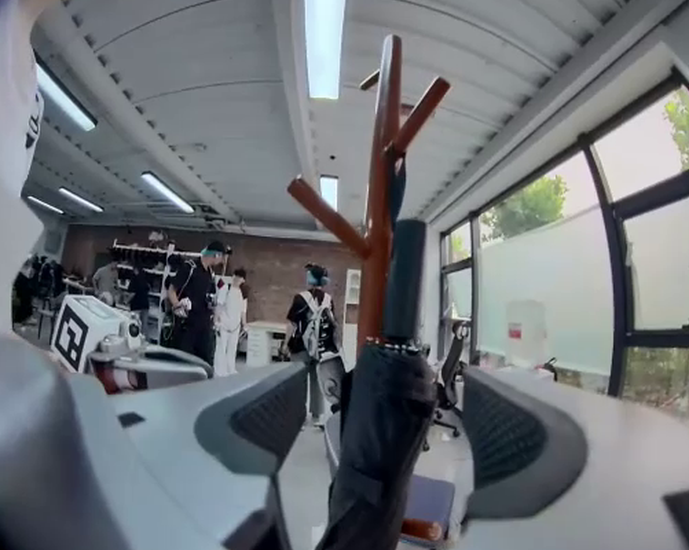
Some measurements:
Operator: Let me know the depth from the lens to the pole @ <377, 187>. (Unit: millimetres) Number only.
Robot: 195
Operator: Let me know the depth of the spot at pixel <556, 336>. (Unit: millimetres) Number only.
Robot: 1157
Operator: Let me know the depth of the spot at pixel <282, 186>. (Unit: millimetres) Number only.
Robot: 3061
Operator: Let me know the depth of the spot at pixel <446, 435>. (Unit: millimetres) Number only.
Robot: 1538
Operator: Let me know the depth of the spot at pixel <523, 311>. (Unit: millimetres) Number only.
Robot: 990
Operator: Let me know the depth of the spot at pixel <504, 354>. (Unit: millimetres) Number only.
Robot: 1781
